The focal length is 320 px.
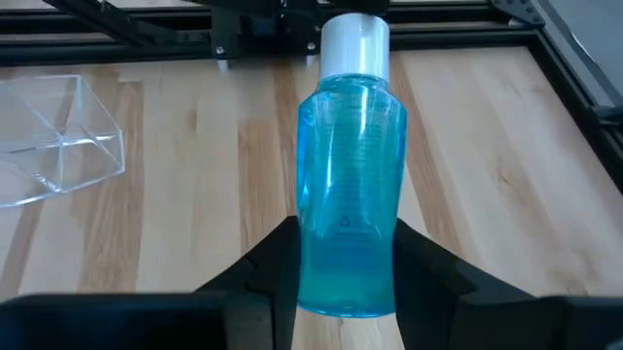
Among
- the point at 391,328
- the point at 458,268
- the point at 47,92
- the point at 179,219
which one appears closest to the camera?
the point at 458,268

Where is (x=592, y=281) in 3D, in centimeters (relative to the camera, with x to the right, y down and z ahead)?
(25.8, 9.7, 28.8)

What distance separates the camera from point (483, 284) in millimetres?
62

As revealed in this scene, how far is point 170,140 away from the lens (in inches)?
12.94

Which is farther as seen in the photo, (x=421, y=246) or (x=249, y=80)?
(x=249, y=80)

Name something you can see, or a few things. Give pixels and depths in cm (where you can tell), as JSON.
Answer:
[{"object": "white cap", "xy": [354, 44], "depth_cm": 10.1}, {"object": "small clear-blue bottle", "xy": [348, 194]}]

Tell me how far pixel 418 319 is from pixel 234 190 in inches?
9.94

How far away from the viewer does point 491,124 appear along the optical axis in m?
0.368

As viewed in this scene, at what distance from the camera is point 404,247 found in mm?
82

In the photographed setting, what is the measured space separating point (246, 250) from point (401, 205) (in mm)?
154

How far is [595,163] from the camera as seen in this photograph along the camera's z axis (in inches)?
13.82

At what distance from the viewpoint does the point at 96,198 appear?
0.293 meters

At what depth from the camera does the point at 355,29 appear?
102mm

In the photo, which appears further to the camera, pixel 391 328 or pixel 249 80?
pixel 249 80

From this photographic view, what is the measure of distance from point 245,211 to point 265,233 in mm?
29

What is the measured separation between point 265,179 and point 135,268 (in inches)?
5.39

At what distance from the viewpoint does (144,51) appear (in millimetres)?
365

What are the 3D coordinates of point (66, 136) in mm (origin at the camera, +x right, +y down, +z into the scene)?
(-251, -41, 321)
